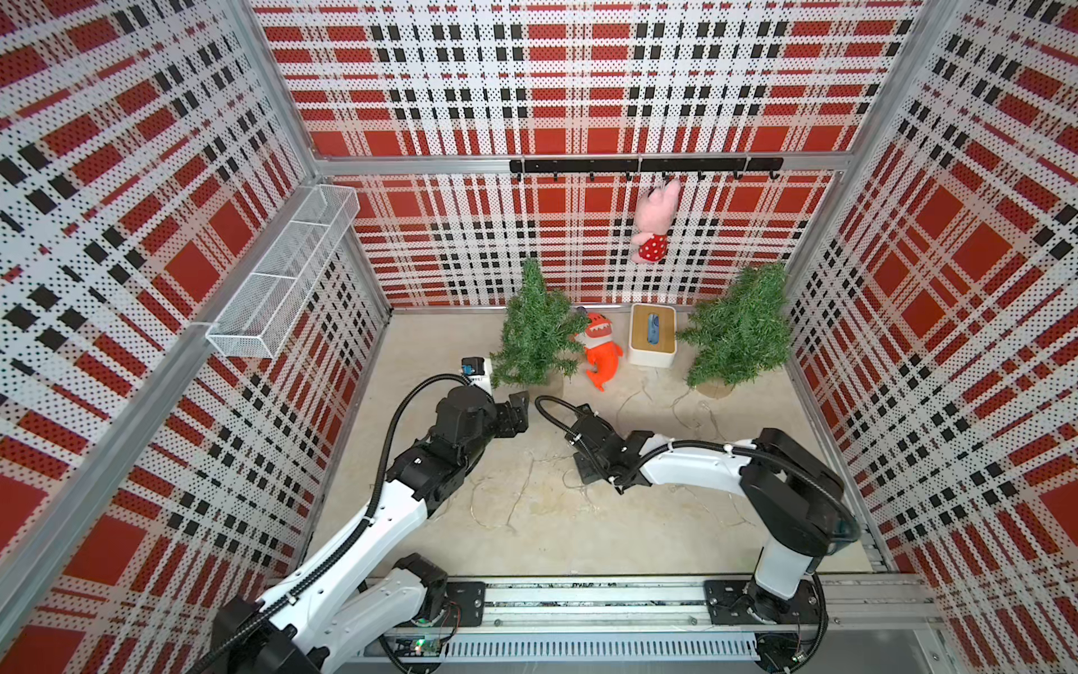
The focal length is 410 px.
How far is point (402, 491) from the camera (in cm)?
52.5
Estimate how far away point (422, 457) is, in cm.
56.6
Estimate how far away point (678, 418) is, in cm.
99.3
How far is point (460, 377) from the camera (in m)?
0.66
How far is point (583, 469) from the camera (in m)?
0.81
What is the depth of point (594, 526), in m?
0.84
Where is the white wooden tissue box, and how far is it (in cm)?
(653, 341), 108.0 cm
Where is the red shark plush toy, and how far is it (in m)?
(604, 354), 1.077 m
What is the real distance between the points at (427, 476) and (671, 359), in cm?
72.1
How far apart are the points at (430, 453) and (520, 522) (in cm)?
36.4
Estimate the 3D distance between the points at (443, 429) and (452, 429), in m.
0.02
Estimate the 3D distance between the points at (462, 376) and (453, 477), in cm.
16.5
